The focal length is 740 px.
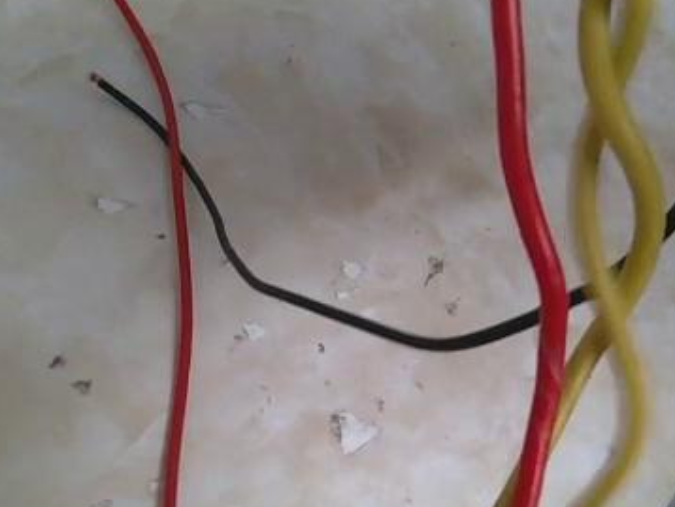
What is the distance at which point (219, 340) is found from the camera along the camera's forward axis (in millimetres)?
210

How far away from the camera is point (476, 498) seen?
0.235m

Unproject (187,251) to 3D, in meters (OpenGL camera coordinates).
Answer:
(-0.044, 0.000, -0.218)

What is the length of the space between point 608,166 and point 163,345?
0.266 metres

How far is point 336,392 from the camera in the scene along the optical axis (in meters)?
0.224

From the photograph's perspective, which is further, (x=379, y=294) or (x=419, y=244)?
(x=419, y=244)

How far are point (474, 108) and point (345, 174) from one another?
0.310 ft

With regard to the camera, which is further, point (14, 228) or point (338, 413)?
point (338, 413)

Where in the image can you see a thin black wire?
(362, 325)

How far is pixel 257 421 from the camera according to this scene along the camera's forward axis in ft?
0.670

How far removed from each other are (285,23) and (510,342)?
14.8 centimetres

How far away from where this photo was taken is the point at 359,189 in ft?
0.892

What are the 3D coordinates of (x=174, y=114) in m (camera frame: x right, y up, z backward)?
(-0.052, 0.044, -0.240)

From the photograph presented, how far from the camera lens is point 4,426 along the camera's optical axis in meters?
0.167

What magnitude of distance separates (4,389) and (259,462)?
0.226 ft

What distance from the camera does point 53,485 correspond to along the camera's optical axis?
16.7cm

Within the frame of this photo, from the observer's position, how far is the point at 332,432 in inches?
8.52

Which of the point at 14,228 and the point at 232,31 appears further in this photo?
the point at 232,31
